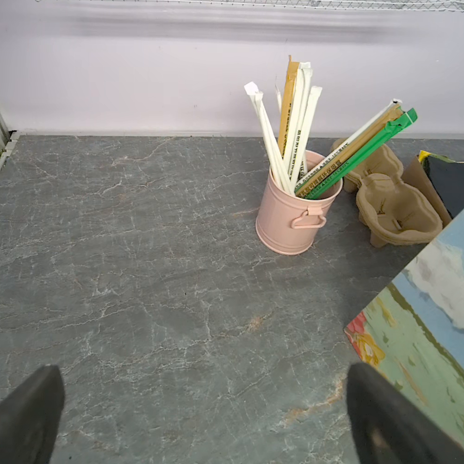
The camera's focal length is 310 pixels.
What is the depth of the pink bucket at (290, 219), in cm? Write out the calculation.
True span ≈ 8.7 cm
Opposite edges: (261, 202), (326, 220)
Span in the image = √((326 − 261)² + (220 − 202)²) = 67 px
Distance from the camera = focal length × true span / span in the image = 310 × 8.7 / 67 = 40.3 cm
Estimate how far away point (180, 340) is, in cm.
38.9
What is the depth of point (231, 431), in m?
0.33
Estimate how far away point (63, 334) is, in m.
0.39
